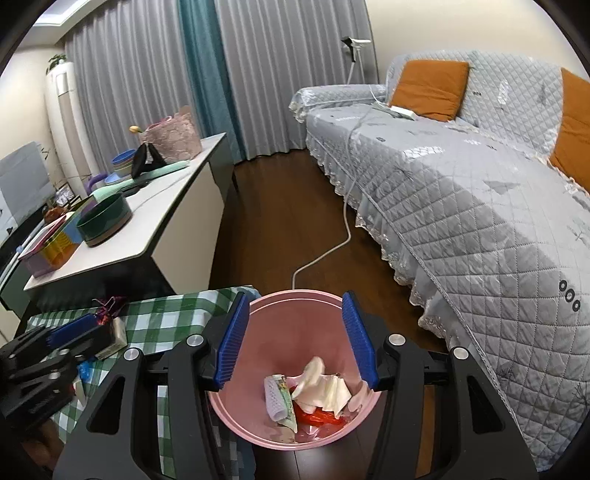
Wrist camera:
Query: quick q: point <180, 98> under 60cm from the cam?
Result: no
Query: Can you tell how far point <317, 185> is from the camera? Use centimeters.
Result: 135.9cm
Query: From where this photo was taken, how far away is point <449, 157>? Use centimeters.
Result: 39.1cm
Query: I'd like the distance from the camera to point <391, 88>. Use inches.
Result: 50.0in
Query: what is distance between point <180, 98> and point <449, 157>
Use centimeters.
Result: 212.1cm
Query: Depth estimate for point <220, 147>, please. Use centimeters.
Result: 100.3cm
